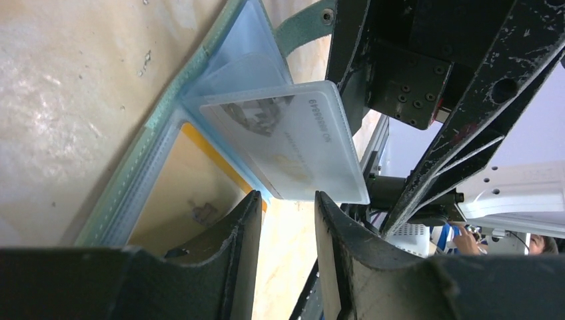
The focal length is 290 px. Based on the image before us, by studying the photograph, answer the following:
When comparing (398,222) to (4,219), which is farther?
(398,222)

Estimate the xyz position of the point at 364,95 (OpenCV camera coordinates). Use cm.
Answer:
(4.7, -3.9, 17.5)

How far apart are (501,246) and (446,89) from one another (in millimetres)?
1105

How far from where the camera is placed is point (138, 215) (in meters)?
0.103

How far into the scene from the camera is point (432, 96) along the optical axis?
159mm

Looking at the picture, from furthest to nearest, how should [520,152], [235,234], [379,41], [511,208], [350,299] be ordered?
1. [520,152]
2. [511,208]
3. [379,41]
4. [235,234]
5. [350,299]

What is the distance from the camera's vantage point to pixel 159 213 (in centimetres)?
11.5

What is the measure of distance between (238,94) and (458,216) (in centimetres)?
41.2

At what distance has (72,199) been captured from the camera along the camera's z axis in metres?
0.087

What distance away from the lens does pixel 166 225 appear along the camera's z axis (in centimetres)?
11.8

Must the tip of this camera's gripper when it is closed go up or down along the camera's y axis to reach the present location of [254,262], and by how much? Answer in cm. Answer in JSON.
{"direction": "down", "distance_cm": 2.2}

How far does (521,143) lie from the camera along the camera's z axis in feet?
2.104

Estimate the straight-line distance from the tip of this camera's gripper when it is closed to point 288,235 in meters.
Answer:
0.097

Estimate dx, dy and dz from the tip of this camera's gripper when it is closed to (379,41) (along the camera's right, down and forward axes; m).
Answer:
(0.052, -0.086, 0.012)

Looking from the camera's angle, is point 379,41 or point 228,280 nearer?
point 228,280

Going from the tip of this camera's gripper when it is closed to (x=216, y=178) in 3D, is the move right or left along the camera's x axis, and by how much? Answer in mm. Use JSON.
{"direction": "left", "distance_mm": 36}

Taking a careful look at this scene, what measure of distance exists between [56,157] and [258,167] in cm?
8.9

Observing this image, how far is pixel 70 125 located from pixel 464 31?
6.29 inches

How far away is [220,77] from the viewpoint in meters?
0.132

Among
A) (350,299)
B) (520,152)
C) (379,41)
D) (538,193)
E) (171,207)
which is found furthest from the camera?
(520,152)

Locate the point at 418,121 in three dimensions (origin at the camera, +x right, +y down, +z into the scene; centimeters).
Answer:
(8.0, -2.3, 17.6)

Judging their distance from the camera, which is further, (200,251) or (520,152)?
(520,152)

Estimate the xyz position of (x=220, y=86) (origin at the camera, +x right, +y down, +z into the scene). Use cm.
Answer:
(-3.1, -3.4, 13.3)

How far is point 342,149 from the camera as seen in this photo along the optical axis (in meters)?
0.123

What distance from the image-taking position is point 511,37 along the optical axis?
10.3 centimetres

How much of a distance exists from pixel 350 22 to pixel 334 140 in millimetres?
64
